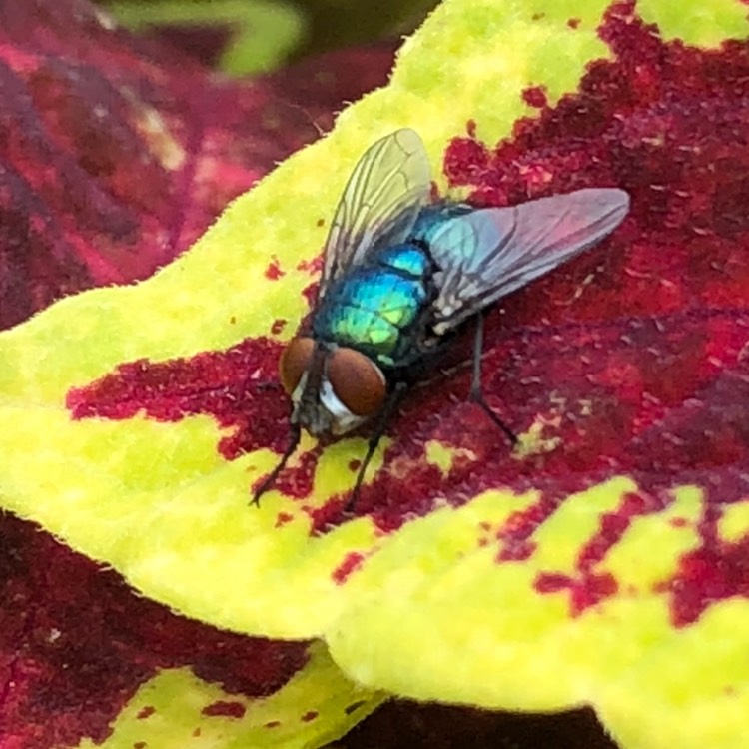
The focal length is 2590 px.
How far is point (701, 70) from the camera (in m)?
0.070
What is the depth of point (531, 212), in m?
0.069
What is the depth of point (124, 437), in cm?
6.9
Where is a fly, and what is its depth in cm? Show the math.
Pixel: (414, 288)
Edges: (253, 497), (615, 189)
Span in the image = √((615 − 253)² + (497 − 189)²) = 475 px
True span ≈ 1.3 cm
Depth = focal length × true span / span in the image = 2590 × 1.3 / 475 = 7.1 cm
